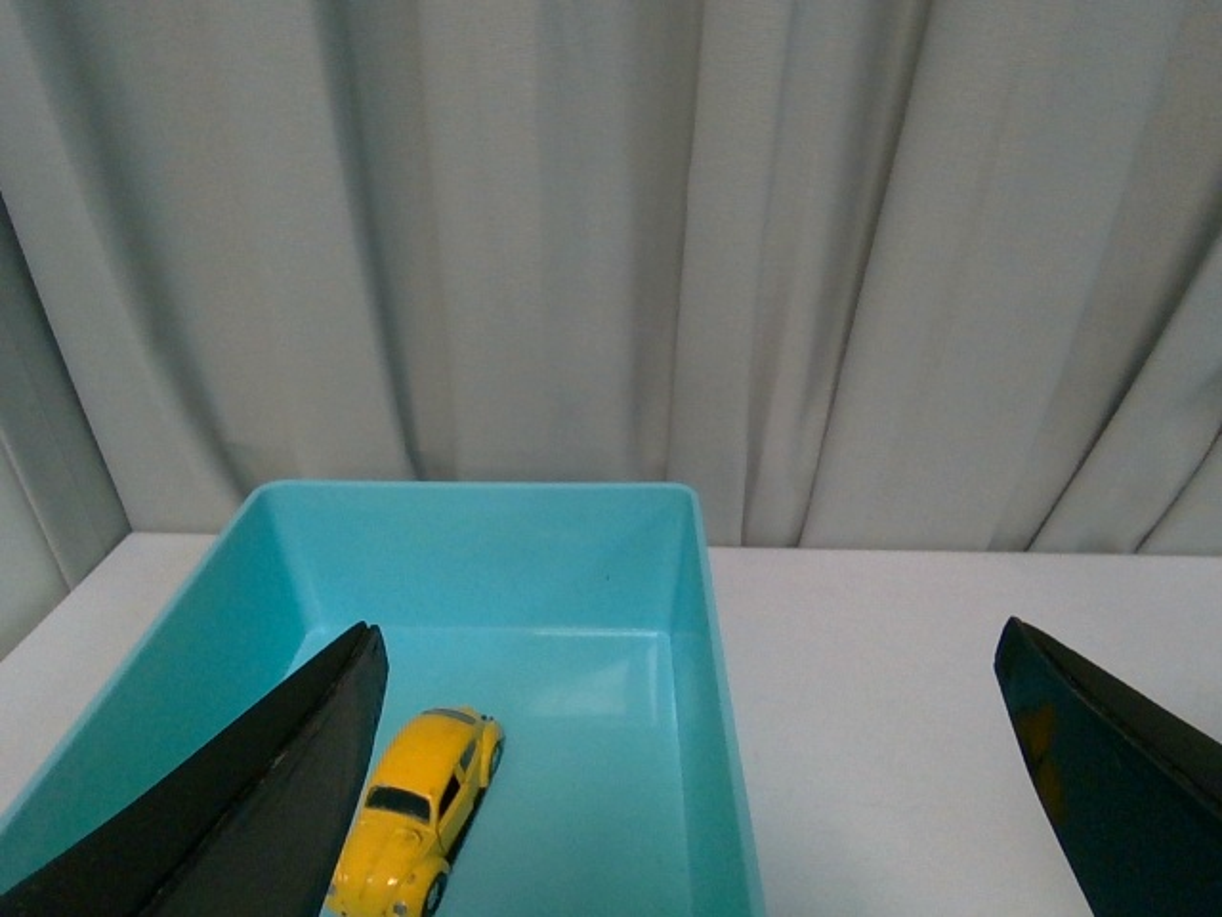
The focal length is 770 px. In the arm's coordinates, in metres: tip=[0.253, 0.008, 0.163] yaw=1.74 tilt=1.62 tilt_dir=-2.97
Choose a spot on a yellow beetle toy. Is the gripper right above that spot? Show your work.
Yellow beetle toy: pixel (417, 809)
Spot straight below the gripper: below the image
Gap right in the image ~ -0.085 m
Gap up in the image ~ 0.133 m
Image right, in the arm's axes = (cos(yaw), sin(yaw)) = (cos(1.74), sin(1.74)) = (-0.168, 0.986)
Image up, in the arm's axes = (-sin(yaw), cos(yaw)) = (-0.986, -0.168)
Move = gap right * image right + gap up * image up = -0.085 * (-0.168, 0.986) + 0.133 * (-0.986, -0.168) = (-0.117, -0.106) m
New position = tip + move = (0.253, 0.008) + (-0.117, -0.106) = (0.136, -0.098) m
Length of the move = sqrt((-0.117)**2 + (-0.106)**2) = 0.158 m
Lined up (within 0.02 m)? 0.158 >= 0.02, so no
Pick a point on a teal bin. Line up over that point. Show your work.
Teal bin: pixel (650, 501)
Spot straight below the gripper: below the image
Gap right in the image ~ 0.016 m
Gap up in the image ~ 0.284 m
Image right, in the arm's axes = (cos(yaw), sin(yaw)) = (cos(1.74), sin(1.74)) = (-0.168, 0.986)
Image up, in the arm's axes = (-sin(yaw), cos(yaw)) = (-0.986, -0.168)
Move = gap right * image right + gap up * image up = 0.016 * (-0.168, 0.986) + 0.284 * (-0.986, -0.168) = (-0.283, -0.032) m
New position = tip + move = (0.253, 0.008) + (-0.283, -0.032) = (-0.030, -0.024) m
Length of the move = sqrt((-0.283)**2 + (-0.032)**2) = 0.285 m
Already lined up (within 0.02 m)? 0.285 >= 0.02, so no
